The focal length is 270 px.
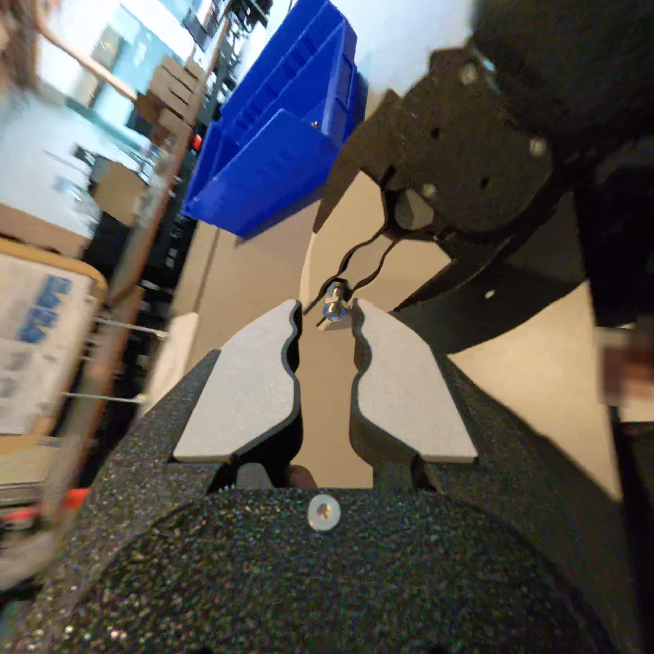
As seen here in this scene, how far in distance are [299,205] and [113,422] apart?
2.025 m

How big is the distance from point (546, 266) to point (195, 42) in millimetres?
6898

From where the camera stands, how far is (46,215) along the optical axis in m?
4.971

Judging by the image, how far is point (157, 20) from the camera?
487.7 cm

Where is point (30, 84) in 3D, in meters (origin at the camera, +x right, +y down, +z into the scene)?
(-5.212, -4.254, 4.823)

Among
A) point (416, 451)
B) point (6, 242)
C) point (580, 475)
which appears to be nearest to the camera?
point (416, 451)

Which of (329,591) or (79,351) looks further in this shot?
(79,351)

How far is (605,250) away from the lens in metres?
0.151

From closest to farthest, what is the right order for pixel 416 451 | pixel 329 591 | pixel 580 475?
pixel 329 591 < pixel 416 451 < pixel 580 475

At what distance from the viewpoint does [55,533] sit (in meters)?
3.141

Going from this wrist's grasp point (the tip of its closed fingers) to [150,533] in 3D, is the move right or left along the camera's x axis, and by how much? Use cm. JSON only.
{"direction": "left", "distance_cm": 3.0}

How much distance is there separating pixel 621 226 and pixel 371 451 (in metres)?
0.190

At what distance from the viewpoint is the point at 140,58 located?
16.382 feet

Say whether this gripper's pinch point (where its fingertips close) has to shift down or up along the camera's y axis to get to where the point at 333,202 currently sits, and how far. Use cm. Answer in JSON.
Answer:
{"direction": "up", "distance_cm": 5.7}

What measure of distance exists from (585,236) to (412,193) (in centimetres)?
10.6

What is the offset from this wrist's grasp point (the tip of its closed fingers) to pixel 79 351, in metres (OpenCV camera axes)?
(-0.449, 0.054, 0.353)

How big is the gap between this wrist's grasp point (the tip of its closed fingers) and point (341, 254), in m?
0.035

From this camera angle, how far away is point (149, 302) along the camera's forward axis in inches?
81.36

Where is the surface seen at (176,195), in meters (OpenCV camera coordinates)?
(-1.034, -0.906, 1.883)

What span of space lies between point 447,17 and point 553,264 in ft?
1.074

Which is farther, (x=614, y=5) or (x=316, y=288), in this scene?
(x=316, y=288)

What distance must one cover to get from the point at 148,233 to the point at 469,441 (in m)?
1.981

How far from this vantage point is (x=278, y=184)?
379 mm

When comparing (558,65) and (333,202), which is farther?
(333,202)

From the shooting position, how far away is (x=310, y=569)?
0.043 meters

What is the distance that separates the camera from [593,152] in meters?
0.146

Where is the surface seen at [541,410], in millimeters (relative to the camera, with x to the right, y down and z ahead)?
(118, 46, 150)
